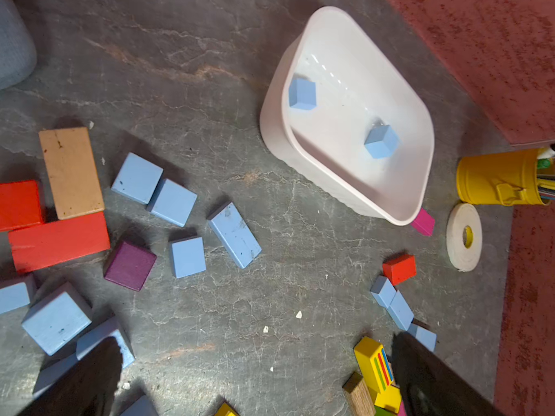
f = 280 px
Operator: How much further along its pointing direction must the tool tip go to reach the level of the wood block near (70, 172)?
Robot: Approx. 0.120 meters
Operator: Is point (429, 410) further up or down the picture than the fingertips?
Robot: Down
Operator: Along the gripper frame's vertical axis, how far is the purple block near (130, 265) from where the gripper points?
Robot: 0.057 meters down
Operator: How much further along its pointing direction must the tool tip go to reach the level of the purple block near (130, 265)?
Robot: Approx. 0.106 meters
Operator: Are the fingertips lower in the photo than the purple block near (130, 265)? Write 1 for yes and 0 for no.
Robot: 1
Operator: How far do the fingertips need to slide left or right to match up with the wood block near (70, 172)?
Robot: 0.133 meters to the left
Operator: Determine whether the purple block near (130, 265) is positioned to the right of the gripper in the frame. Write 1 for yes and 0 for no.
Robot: 0
